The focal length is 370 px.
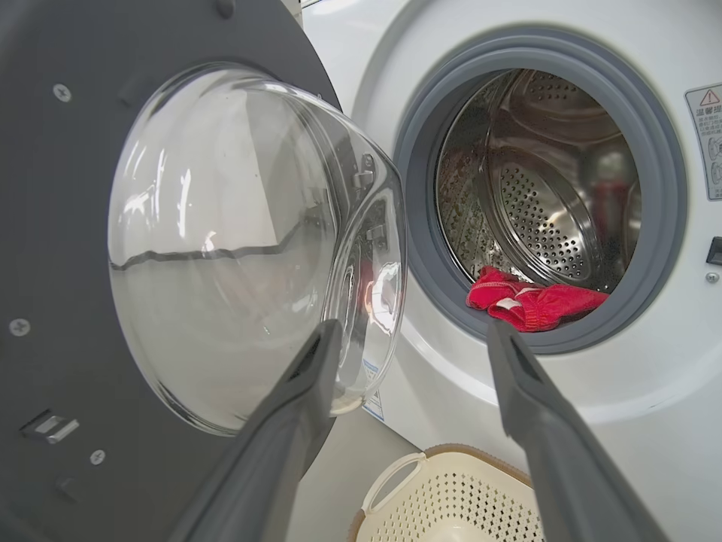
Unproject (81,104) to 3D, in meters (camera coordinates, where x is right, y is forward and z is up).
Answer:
(-0.134, 0.193, 0.080)

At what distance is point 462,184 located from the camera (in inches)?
30.02

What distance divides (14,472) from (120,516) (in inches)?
2.59

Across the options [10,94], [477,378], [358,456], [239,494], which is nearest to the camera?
[239,494]

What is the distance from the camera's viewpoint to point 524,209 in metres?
0.77

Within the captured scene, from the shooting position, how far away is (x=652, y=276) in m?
0.29

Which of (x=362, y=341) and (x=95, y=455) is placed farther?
(x=362, y=341)

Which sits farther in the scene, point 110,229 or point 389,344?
point 389,344

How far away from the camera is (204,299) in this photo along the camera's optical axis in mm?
229

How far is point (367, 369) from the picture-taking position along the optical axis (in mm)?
327

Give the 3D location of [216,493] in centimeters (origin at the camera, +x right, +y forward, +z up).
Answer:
(-2.4, 6.2, -3.8)

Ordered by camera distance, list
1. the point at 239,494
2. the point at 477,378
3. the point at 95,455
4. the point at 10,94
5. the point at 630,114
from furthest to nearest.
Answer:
the point at 477,378, the point at 630,114, the point at 95,455, the point at 10,94, the point at 239,494

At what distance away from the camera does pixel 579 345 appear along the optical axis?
36.3 cm

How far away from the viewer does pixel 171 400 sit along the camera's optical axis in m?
0.23

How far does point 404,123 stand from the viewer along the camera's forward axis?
0.46 metres

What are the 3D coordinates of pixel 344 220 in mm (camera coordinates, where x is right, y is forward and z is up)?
(-13, 307, 40)

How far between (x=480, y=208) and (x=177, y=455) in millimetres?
712

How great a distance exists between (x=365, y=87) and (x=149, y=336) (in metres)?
0.39

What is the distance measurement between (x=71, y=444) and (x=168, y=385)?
5.7cm

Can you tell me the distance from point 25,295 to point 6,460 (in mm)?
69

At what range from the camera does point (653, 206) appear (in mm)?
279

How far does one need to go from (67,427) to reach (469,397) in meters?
0.44
